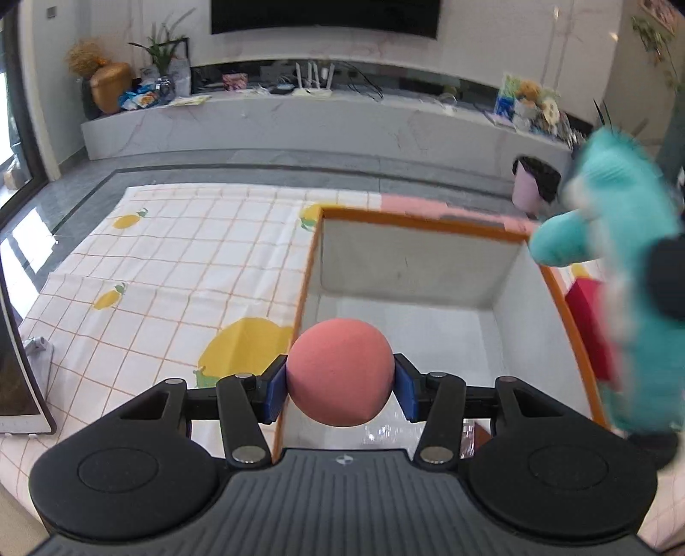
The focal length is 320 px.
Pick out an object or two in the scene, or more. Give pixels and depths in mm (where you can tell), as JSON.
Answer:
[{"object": "plush", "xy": [633, 299]}, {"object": "box", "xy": [410, 223], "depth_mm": 284}, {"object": "lemon-print cloth", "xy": [192, 256], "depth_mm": 387}, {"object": "pink ball", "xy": [340, 372], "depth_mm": 122}]

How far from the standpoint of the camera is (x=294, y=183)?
132.1 cm

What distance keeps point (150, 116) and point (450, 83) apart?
5.579 ft

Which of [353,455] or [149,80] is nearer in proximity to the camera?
[353,455]

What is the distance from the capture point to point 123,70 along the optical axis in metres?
1.271

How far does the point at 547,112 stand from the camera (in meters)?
1.332

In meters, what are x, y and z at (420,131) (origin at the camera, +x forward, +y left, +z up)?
(1.428, -0.381, 0.756)

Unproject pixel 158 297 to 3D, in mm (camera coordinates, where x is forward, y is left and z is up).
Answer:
(334, 219, -15)

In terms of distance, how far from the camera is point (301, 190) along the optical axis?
502 millimetres

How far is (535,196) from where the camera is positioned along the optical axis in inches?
48.28

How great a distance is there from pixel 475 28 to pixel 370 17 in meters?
0.561

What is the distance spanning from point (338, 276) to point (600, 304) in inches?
10.37

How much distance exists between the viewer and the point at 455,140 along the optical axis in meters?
1.430

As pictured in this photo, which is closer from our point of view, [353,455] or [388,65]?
[353,455]

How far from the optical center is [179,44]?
126.5 cm

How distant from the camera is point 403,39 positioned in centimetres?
128.1

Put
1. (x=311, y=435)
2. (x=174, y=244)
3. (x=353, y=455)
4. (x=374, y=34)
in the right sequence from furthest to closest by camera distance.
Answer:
(x=374, y=34) > (x=174, y=244) > (x=311, y=435) > (x=353, y=455)

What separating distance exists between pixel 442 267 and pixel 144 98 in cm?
195.9
